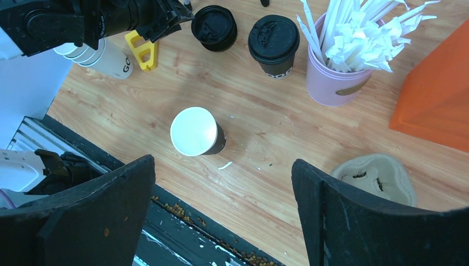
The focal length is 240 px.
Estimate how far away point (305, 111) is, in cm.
48.2
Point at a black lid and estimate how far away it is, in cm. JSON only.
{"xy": [214, 27], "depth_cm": 53.1}
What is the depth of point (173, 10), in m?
0.38
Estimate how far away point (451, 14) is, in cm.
44.3
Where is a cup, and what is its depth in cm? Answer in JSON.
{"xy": [196, 131], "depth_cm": 42.4}
